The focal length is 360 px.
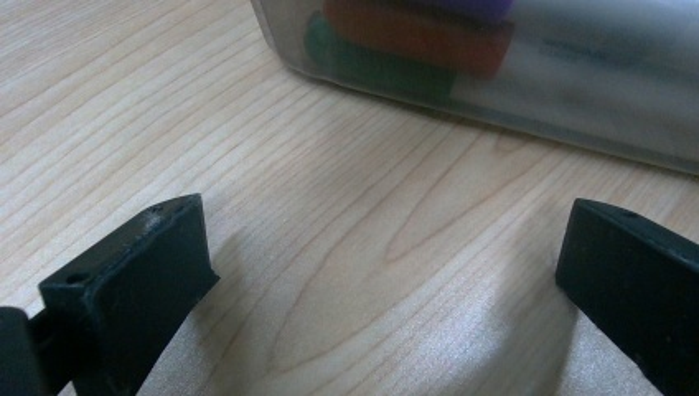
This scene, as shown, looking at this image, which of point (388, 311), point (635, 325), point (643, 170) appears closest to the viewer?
point (635, 325)

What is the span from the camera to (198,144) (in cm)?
11.5

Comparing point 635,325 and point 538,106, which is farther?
point 538,106

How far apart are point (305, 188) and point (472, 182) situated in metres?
0.052

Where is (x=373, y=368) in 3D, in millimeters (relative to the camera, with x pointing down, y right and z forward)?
(43, 6, 89)

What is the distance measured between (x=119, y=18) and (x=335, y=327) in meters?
0.141

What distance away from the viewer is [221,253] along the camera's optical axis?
0.329ft

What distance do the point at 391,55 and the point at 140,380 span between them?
3.89 inches

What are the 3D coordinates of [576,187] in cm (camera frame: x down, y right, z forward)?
(-0.4, 7.2, 11.2)

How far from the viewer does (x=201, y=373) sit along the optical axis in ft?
0.288

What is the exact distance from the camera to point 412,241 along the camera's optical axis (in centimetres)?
10.3

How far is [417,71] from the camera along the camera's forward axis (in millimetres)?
107

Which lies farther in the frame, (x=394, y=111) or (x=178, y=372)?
(x=394, y=111)

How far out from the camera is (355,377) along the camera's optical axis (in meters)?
0.088

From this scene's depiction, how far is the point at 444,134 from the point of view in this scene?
0.390ft

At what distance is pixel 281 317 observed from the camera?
9.4 centimetres

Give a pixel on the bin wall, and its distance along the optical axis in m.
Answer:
[528,81], 0.099 m

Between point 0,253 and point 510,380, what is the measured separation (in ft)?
0.461
